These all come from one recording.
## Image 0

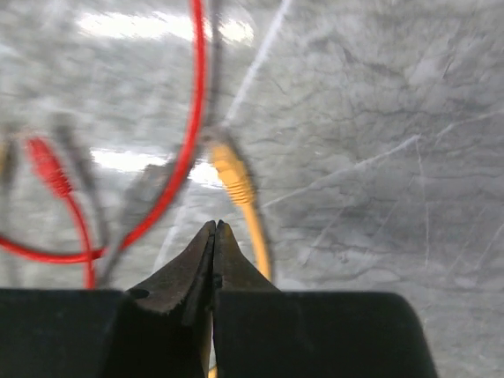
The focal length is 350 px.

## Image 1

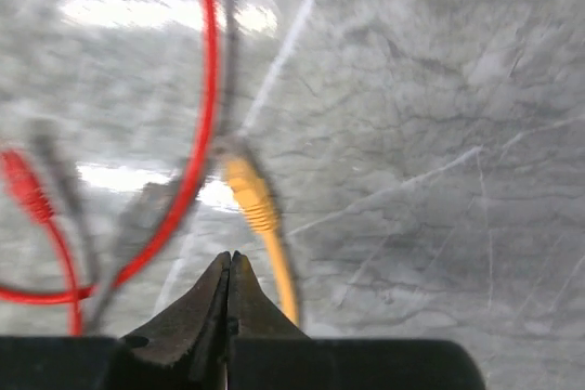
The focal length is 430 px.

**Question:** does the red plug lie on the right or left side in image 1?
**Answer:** Left

